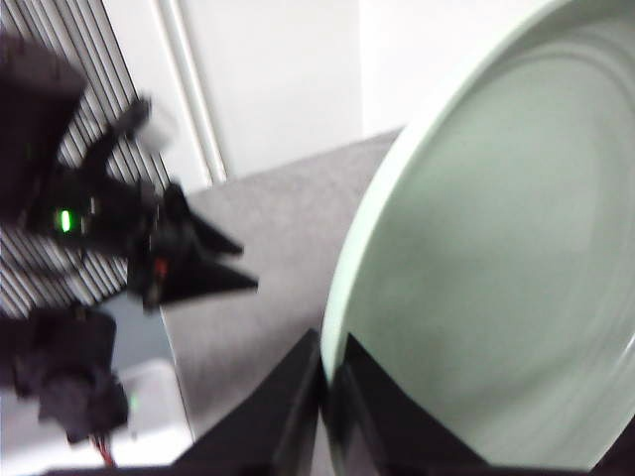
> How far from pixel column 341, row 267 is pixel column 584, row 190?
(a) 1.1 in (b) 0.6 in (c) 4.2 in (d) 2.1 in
(c)
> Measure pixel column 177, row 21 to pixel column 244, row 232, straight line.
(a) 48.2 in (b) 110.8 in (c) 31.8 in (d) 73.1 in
(c)
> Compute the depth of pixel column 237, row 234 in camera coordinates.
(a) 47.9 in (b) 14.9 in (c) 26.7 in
(c)
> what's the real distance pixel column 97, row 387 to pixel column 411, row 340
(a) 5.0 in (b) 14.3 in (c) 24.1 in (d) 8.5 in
(b)
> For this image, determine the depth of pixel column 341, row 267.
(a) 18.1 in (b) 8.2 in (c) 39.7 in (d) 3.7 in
(d)
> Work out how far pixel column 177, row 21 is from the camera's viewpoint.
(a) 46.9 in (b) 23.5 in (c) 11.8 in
(a)
